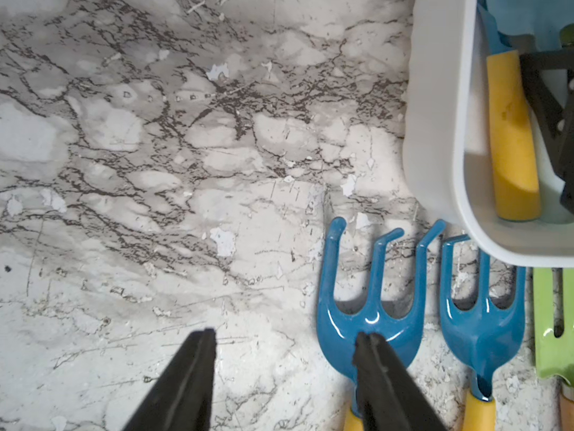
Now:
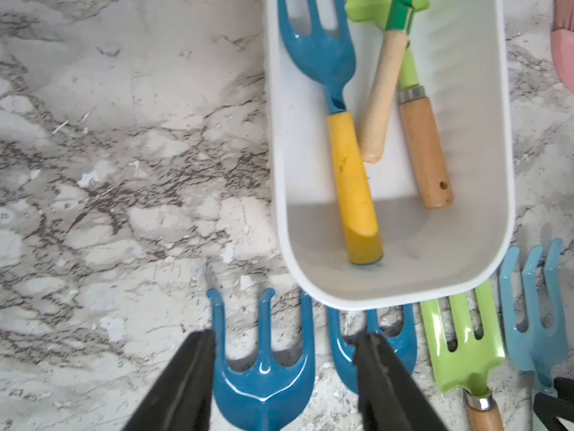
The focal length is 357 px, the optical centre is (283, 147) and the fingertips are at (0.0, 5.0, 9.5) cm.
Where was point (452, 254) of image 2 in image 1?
out of view
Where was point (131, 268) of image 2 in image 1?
[249, 180]
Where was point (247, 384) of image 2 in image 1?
[350, 329]
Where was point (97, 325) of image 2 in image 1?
[207, 235]
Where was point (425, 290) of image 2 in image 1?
out of view
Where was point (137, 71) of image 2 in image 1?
out of view
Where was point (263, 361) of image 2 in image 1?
[371, 308]
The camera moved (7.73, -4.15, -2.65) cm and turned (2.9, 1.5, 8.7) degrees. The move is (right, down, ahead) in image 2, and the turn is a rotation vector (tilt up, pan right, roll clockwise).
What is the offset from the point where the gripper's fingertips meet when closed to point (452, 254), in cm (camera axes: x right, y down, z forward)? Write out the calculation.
Same point in image 1: out of view, so can't triangulate
Estimated depth ≈ 24.7 cm
Right of the camera ≈ 11.7 cm
Down from the camera ≈ 6.9 cm
From the fingertips = (right, down, depth) - fingertips = (11.7, 6.9, 24.7) - (0.0, 5.0, 9.5) = (11.7, 1.9, 15.2) cm
Would closing now pinch that exact spot? no
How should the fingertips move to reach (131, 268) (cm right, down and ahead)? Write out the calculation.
Same point in image 1: (249, 180)
Lens distortion: small
Corrected for the turn = (249, 180) rotated by (-2.9, -1.5, -8.7) degrees = (246, 204)
Parallax in x = 246 - 131 = 115 px
Pixels from centre = 246 - 283 = -37 px
Depth = (focal length * move right - pixels from centre * move ahead) / parallax = (357 * 7.73 - (-37) * (-2.65)) / 115 = (2759.61 - 98.05) / 115 = 2661.56 / 115 = 23.1 cm
Right of the camera ≈ -9.9 cm
Down from the camera ≈ 7.3 cm
From the fingertips = (right, down, depth) - fingertips = (-9.9, 7.3, 23.1) - (0.0, 5.0, 9.5) = (-9.9, 2.3, 13.6) cm
Would closing now pinch that exact spot? no
